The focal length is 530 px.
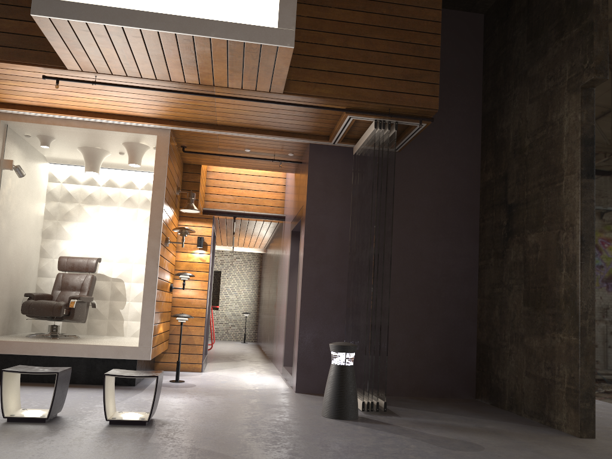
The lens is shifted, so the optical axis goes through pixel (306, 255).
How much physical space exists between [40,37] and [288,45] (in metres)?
2.43

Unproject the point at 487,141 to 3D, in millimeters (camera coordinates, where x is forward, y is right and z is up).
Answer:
(6764, 2318, 1457)

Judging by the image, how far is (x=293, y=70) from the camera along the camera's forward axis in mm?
5200

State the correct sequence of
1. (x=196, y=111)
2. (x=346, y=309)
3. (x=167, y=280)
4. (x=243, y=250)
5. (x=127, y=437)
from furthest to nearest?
(x=243, y=250)
(x=167, y=280)
(x=346, y=309)
(x=196, y=111)
(x=127, y=437)

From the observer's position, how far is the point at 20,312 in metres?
6.92

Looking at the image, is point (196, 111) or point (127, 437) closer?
point (127, 437)

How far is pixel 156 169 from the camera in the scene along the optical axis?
20.2 feet

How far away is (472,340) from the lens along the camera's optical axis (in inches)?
262

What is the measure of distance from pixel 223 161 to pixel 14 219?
9.26ft

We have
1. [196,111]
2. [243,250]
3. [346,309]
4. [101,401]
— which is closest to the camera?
[101,401]

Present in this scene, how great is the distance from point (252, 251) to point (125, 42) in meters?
9.97

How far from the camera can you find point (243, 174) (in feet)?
31.2

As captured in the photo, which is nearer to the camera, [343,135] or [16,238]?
[343,135]

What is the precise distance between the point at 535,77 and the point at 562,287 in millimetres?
2347

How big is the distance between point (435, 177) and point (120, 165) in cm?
442

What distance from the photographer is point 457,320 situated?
6.66 metres

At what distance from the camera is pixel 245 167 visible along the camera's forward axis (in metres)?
7.95

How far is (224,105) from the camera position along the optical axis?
5549 mm

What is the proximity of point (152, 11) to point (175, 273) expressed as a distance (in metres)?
3.54

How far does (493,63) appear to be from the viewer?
6.74m

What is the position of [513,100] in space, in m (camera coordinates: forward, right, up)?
(6.18, 2.42, 1.82)

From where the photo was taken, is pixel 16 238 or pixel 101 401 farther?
pixel 16 238

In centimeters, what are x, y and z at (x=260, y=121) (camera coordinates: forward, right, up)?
(595, -51, 152)
